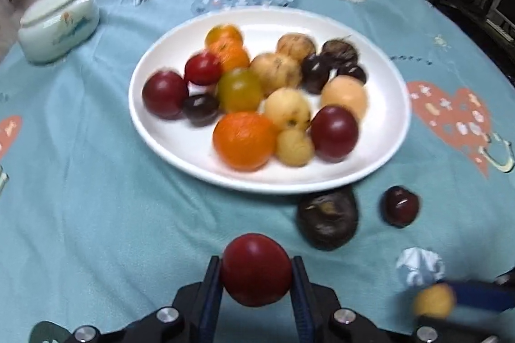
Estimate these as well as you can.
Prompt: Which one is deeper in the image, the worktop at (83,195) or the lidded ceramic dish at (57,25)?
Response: The lidded ceramic dish

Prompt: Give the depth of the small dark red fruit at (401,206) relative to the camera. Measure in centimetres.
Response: 18.3 centimetres

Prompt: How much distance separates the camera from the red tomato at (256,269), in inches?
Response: 4.2 inches

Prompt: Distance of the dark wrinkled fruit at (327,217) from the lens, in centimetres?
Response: 17.7 centimetres

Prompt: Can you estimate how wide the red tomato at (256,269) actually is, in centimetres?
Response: 3.0 centimetres

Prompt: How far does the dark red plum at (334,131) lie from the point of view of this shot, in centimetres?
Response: 18.5 centimetres

